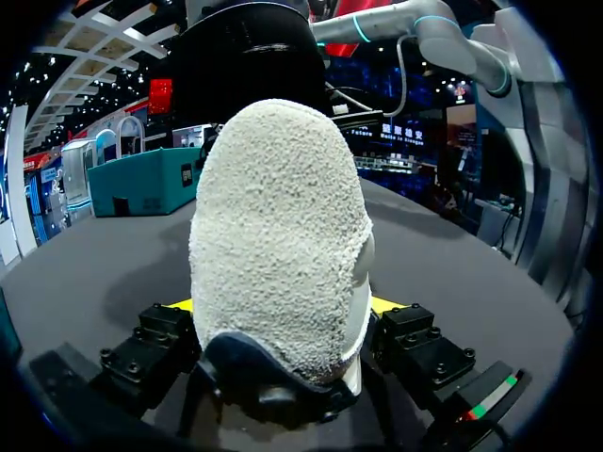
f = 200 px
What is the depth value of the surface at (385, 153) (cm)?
around 234 cm
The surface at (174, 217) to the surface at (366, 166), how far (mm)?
around 2462 mm
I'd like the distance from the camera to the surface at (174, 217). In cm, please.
around 35 cm
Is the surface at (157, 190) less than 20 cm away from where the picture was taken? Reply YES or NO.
NO
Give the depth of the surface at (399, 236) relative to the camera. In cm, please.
around 27 cm
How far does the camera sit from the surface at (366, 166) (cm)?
around 238 cm
